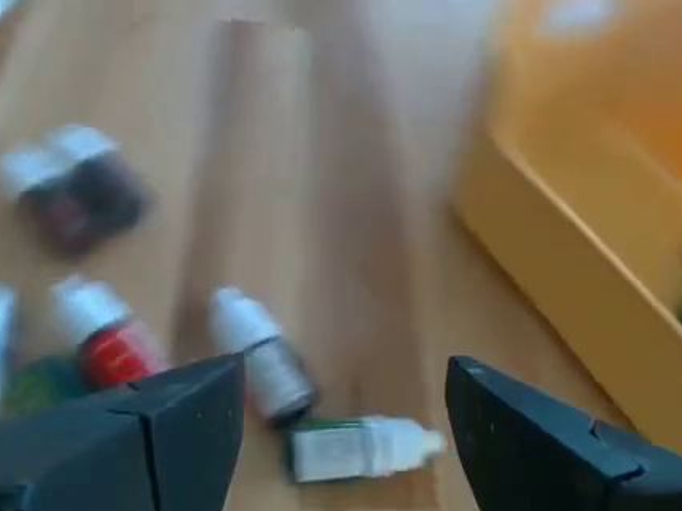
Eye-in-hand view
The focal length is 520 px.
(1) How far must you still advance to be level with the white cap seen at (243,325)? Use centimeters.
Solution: About 5.4cm
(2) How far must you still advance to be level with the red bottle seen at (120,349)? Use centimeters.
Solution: About 3.9cm
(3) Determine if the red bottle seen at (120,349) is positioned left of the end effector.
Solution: Yep
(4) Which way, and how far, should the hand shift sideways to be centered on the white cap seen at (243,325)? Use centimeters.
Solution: Left: 3.0cm
